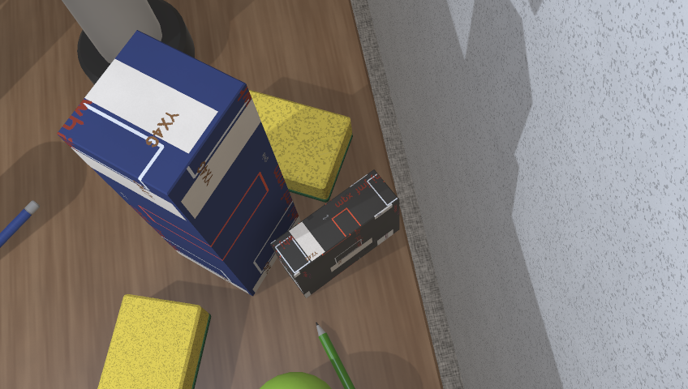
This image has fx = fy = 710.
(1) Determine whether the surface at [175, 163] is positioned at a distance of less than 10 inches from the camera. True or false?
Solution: false
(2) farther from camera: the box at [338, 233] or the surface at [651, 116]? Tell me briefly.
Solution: Probably the box at [338, 233].
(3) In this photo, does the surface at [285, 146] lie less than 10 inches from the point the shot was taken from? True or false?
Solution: false
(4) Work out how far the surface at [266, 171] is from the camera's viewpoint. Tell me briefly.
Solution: Approximately 17.8 inches.
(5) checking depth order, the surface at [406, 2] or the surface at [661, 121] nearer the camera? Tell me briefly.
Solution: The surface at [661, 121] is nearer.
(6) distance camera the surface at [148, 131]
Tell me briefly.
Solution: The camera is 14.2 inches from the surface at [148, 131].
